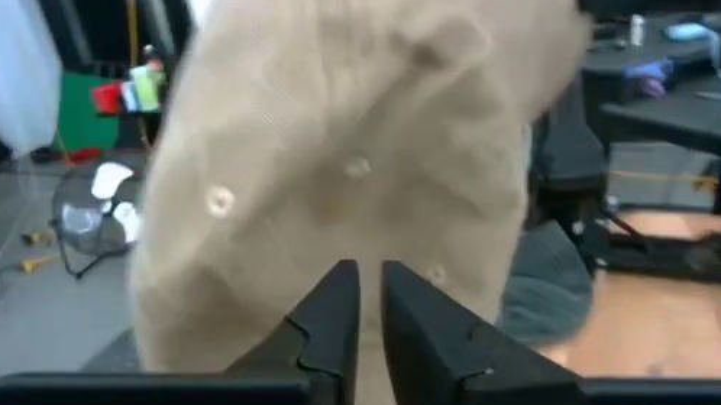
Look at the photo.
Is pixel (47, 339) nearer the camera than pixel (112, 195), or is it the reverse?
pixel (47, 339)
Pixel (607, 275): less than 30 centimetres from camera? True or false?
False
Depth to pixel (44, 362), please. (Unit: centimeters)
186.3
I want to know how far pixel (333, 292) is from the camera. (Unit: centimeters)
8.7
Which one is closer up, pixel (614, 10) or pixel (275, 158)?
pixel (275, 158)
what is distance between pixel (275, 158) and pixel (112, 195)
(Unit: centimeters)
260.5
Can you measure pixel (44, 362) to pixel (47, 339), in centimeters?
17.7
